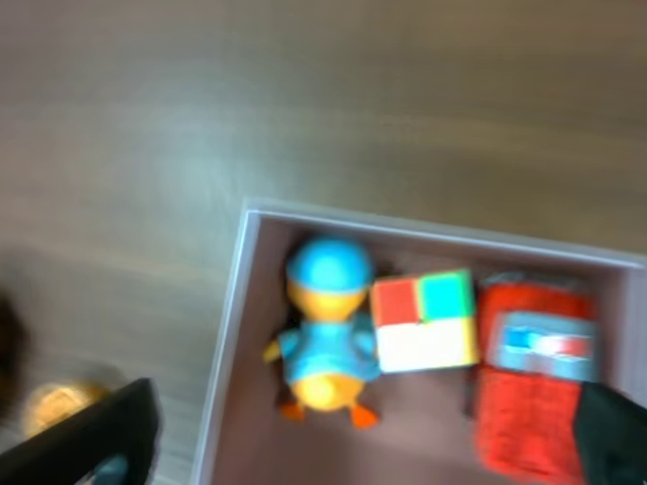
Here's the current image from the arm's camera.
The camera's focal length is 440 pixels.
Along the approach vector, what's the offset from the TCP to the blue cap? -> Around 16.4 centimeters
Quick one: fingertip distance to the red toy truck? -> Around 15.2 centimeters
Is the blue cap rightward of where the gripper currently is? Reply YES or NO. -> NO
